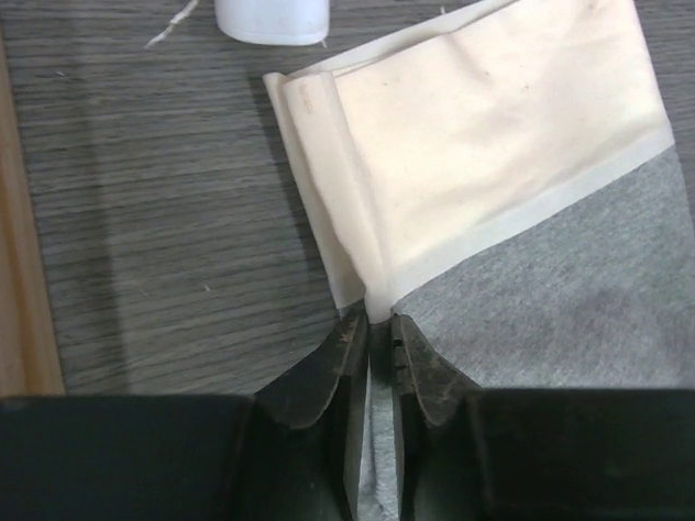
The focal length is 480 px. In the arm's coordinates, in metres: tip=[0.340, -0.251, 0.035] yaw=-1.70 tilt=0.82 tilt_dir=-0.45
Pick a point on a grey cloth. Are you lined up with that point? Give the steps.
Grey cloth: pixel (571, 308)
Going straight down, the gripper lands at: (362, 313)
Error right in the image: about 0.085 m
Error up in the image: about -0.002 m
Image right, in the arm's axes = (cos(yaw), sin(yaw)) = (cos(-1.70), sin(-1.70)) = (-0.129, -0.992)
Image up, in the arm's axes = (-sin(yaw), cos(yaw)) = (0.992, -0.129)
Move = error right * image right + error up * image up = 0.085 * (-0.129, -0.992) + (-0.002) * (0.992, -0.129) = (-0.013, -0.084) m
Goal = tip + move = (0.340, -0.251) + (-0.013, -0.084) = (0.327, -0.335) m
Distance to move = sqrt((-0.013)^2 + (-0.084)^2) = 0.085 m
Lined up (within 0.02 m)? 0.085 >= 0.02, so no
